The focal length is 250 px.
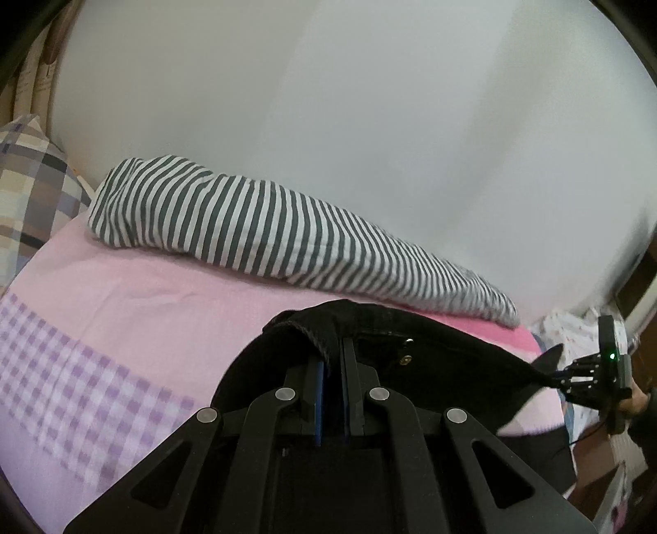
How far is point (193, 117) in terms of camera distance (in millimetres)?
361

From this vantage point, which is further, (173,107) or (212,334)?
(173,107)

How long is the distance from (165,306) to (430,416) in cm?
30.4

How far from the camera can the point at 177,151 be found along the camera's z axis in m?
0.397

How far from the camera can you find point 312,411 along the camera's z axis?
0.215 feet

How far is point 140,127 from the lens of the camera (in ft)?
1.136

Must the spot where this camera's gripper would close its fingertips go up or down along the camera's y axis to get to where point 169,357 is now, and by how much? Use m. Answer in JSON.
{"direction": "down", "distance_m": 0.050}

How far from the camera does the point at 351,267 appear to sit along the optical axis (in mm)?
368

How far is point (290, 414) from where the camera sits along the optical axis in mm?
67

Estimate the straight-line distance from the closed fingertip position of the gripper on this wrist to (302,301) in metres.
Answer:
0.241

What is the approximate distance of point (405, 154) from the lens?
1.432ft

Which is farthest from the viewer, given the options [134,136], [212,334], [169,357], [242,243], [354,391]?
[134,136]

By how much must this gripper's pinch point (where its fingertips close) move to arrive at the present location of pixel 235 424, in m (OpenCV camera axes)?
(-0.027, 0.008, -0.069)

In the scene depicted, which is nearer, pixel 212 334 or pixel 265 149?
pixel 212 334

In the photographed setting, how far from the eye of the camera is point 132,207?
25.8 cm

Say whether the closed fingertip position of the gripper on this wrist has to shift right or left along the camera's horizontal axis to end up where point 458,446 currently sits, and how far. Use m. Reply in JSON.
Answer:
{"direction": "right", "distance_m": 0.033}

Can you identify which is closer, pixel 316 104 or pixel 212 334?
pixel 212 334

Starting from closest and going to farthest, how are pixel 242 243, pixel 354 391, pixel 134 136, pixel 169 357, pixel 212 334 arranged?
pixel 354 391 → pixel 169 357 → pixel 212 334 → pixel 242 243 → pixel 134 136

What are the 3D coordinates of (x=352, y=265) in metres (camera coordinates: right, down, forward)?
(0.033, -0.017, 0.367)

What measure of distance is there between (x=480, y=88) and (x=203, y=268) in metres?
0.605

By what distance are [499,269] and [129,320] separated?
83.6cm

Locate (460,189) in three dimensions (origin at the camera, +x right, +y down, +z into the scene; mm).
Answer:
(287, -192, 479)

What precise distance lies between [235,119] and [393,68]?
12.03 inches

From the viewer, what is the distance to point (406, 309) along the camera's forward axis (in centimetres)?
45.9

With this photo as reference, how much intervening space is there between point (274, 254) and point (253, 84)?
0.319 meters

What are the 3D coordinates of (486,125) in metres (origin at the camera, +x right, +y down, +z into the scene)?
(0.331, -0.320, 0.383)

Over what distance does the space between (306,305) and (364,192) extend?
0.859 ft
